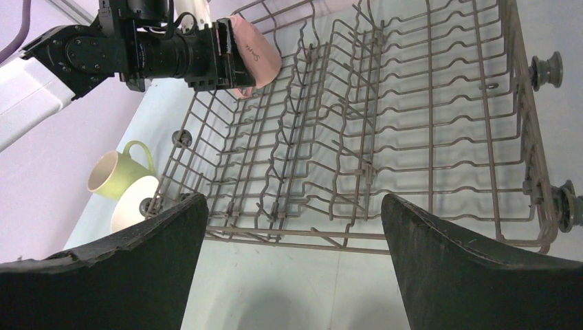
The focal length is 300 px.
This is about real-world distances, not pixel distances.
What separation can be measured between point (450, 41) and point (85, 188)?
2.805 ft

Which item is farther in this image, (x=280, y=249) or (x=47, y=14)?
(x=47, y=14)

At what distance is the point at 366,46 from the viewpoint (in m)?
0.472

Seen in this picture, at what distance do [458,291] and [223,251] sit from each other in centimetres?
39.6

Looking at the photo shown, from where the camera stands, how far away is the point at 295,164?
1.443ft

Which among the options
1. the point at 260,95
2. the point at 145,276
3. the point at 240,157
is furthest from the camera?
the point at 260,95

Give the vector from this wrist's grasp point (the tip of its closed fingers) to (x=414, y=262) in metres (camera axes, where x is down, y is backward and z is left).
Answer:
(0.018, 0.042, -0.045)

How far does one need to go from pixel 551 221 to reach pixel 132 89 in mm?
426

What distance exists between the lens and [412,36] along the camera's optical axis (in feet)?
1.432

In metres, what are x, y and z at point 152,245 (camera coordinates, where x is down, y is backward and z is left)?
(0.026, -0.094, 0.045)

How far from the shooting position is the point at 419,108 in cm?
37.5

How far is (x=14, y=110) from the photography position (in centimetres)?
28.2

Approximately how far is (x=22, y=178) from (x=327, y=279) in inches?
28.25

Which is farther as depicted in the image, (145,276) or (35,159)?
(35,159)

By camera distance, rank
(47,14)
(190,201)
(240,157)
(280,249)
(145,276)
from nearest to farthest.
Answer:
1. (145,276)
2. (190,201)
3. (280,249)
4. (240,157)
5. (47,14)

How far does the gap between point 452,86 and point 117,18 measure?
392mm

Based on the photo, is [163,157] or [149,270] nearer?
[149,270]

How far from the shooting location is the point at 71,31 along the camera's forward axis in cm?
29.3

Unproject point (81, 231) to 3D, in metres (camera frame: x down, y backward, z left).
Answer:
(0.152, -0.677, 0.491)

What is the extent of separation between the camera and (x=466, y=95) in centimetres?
34.5

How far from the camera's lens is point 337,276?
0.333 metres

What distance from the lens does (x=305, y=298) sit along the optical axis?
33.9 cm

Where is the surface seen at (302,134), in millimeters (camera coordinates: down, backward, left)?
(-48, -461, -12)

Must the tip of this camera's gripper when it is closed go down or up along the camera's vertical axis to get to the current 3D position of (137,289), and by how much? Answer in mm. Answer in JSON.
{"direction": "down", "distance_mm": 18}

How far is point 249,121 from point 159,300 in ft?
1.507

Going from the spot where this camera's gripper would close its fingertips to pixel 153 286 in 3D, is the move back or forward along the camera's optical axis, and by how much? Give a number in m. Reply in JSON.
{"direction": "back", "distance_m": 0.055}

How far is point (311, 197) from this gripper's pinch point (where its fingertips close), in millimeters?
232
